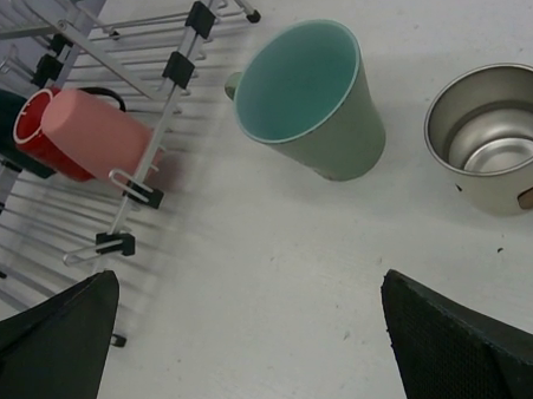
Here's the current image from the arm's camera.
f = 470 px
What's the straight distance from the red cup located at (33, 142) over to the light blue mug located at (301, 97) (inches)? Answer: 11.5 inches
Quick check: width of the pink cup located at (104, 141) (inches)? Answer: 2.7 inches
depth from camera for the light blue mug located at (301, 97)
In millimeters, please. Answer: 412 millimeters
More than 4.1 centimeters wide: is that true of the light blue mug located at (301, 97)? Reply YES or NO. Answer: YES
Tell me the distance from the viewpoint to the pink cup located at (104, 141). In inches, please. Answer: 17.9 inches
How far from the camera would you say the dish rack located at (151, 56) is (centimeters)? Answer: 67.5 centimeters
